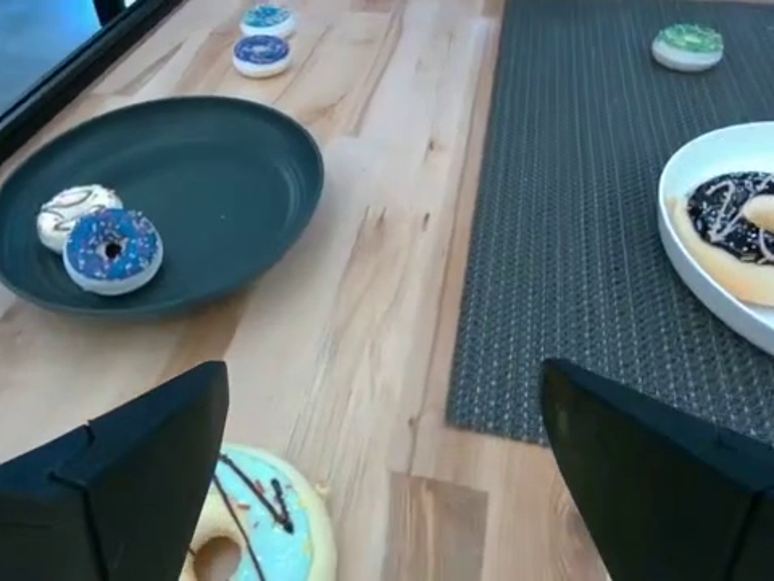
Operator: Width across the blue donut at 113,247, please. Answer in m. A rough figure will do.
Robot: Maybe 0.05 m.
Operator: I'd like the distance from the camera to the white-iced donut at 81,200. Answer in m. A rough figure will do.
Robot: About 0.30 m.
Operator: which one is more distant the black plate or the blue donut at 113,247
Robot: The black plate sits farther back.
